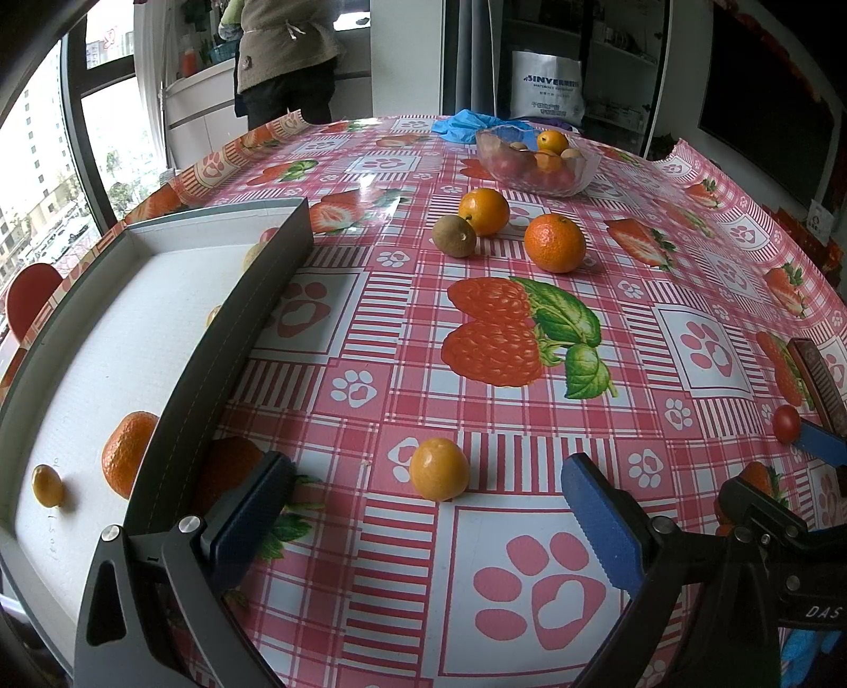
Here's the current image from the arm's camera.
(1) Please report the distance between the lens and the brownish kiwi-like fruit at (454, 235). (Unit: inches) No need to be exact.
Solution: 7 inches
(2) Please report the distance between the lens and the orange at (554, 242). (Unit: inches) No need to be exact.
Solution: 7 inches
